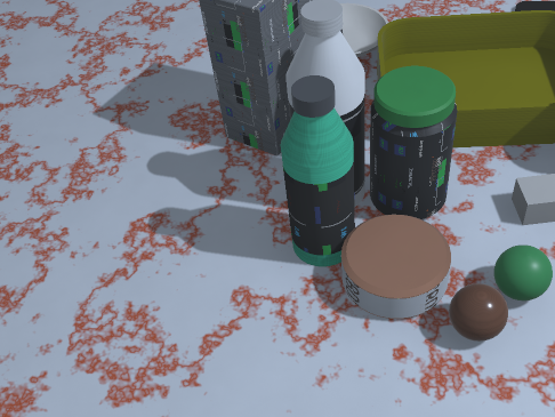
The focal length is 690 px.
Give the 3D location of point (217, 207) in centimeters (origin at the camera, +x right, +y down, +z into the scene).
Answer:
(-5.5, -0.1, 63.2)

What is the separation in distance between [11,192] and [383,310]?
15.04 inches

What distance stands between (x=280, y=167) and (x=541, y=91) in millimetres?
278

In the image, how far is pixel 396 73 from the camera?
0.546m

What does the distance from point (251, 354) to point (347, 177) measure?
0.152 metres

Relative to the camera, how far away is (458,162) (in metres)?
0.641

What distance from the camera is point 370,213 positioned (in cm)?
60.8

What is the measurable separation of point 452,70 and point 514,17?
82mm

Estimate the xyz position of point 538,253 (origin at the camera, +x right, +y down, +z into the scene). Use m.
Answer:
(0.195, 0.033, 0.508)

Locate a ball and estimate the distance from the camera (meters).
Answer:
(523,272), 0.500 meters

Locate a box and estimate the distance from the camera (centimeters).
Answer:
(257, 40), 58.3 centimeters

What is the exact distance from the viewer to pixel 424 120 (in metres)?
0.515

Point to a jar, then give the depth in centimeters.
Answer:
(411, 141), 52.6 centimeters

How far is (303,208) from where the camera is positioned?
20.72 inches

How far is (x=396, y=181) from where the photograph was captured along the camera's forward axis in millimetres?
560

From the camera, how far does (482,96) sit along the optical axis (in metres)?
0.700

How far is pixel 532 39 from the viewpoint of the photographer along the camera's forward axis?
29.26 inches
